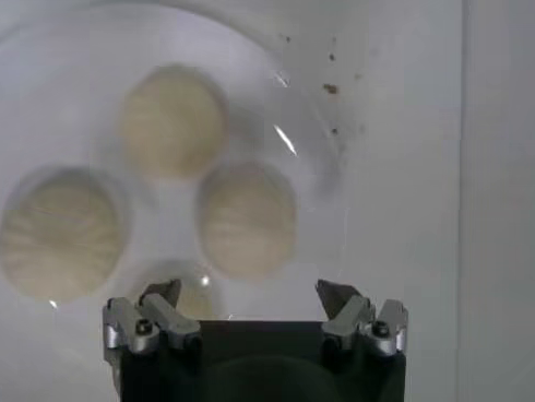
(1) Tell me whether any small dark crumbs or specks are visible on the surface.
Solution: Yes, there are a few.
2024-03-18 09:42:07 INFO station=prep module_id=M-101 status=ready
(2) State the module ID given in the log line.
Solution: M-101
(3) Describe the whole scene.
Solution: Several pale, round buns with pleated tops sit within a clear, round, shiny piece of kitchenware on a white surface. Some brownish crumbs are scattered nearby, and a black gripper with two grey metal fingers reaches in from the bottom edge.
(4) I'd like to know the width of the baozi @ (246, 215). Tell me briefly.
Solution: Approximately 85 mm.
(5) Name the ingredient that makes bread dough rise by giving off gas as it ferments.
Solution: Yeast
